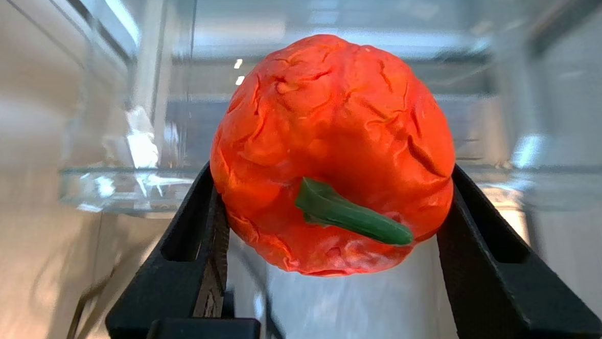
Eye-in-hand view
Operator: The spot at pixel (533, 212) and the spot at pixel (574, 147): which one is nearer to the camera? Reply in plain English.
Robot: Going with the spot at pixel (574, 147).
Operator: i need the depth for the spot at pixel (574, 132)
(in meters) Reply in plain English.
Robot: It's about 0.325 m away.
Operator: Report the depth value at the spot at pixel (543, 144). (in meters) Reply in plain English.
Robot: 0.358 m, roughly.
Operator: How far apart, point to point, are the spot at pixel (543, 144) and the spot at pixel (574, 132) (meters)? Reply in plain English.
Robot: Somewhere around 0.036 m.
